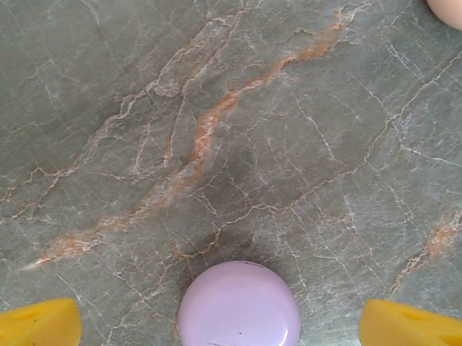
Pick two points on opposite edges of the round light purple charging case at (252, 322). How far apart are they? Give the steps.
Actual span: about 4.8 cm
Edge pixels: (178, 322), (299, 322)
Apparent span = 299 - 178 = 121 px
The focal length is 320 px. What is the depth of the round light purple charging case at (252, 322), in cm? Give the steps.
Depth = focal length * actual span / apparent span = 320 * 4.8 / 121 = 12.7 cm
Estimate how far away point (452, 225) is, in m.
0.140
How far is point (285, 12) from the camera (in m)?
0.134
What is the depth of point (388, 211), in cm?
14.0
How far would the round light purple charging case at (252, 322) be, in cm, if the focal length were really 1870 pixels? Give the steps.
Depth = focal length * actual span / apparent span = 1870 * 4.8 / 121 = 74.2 cm
